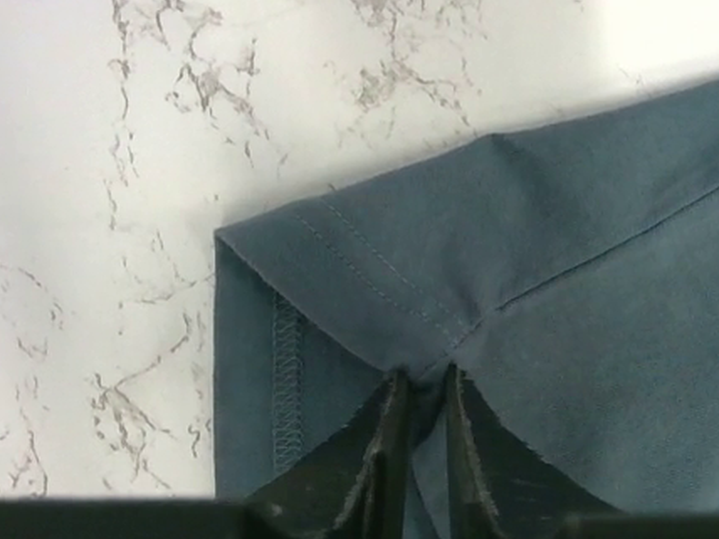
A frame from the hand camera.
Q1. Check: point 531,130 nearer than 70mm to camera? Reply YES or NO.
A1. NO

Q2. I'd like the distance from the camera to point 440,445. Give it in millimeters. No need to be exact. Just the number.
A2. 153

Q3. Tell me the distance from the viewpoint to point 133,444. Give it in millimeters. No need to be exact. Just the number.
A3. 156

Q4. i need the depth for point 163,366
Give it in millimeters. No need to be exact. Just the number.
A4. 155

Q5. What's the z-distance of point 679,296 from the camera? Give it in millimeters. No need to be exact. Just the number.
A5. 148

